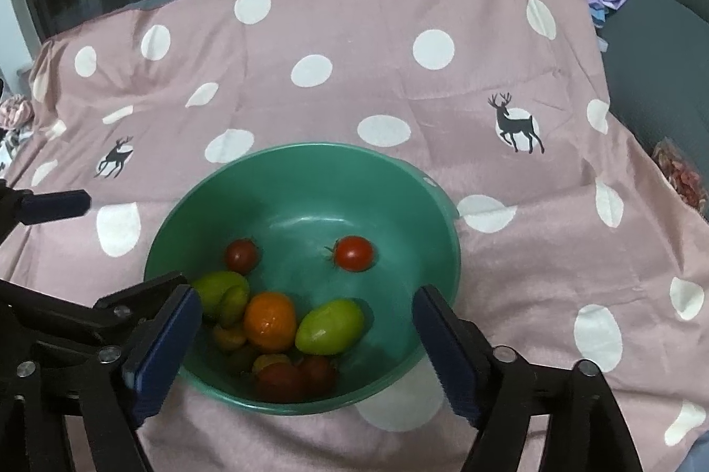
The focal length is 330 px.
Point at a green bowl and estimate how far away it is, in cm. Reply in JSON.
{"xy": [437, 258], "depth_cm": 20.1}
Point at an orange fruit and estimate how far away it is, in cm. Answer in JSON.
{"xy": [270, 321], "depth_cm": 20.5}
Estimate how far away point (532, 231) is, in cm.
26.6
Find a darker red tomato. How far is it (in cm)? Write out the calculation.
Pixel: (241, 256)
Opposite edges: (225, 249), (257, 262)
Apparent size = sqrt((257 - 225)**2 + (262 - 249)**2) = 35 px
Real size ~ 2.9 cm
Distance from the camera = focal length * real size / apparent size = 330 * 2.9 / 35 = 27.3 cm
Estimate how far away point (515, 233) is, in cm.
26.5
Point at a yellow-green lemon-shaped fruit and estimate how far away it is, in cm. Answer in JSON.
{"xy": [329, 327], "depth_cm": 20.1}
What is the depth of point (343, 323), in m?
0.203
